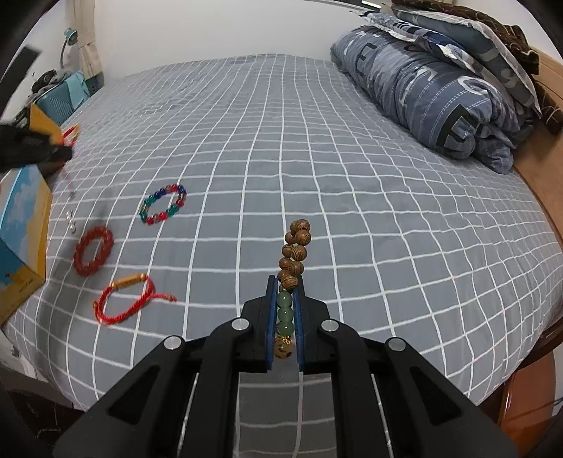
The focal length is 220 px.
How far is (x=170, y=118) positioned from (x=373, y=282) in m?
0.590

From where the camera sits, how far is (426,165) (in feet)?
1.172

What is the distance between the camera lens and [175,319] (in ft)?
0.548

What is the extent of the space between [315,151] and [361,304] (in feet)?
0.875

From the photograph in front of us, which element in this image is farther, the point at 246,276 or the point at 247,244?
the point at 247,244

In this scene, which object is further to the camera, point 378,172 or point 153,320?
point 378,172

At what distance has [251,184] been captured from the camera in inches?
11.36

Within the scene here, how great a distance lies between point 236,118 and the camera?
0.456 m

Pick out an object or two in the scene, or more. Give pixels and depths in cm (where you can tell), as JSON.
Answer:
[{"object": "multicoloured bead bracelet", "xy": [164, 203]}, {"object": "grey checked bedspread", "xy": [317, 159], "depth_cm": 34.1}, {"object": "wooden bead bracelet", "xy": [295, 252]}, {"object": "rolled blue quilt", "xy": [440, 92], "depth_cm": 32.2}, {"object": "red bead bracelet", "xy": [93, 251]}]

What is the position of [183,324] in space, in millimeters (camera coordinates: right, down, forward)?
(-93, 85, 165)

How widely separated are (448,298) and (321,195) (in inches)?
8.20

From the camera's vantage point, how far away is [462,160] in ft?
1.370

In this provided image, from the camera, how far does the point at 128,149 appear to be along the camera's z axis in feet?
1.163

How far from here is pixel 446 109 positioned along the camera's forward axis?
321mm

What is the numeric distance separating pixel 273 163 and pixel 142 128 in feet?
1.337

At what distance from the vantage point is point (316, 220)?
0.256m

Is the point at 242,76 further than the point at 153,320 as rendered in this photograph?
Yes

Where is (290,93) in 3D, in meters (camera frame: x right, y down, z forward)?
(0.009, -0.450, 0.615)
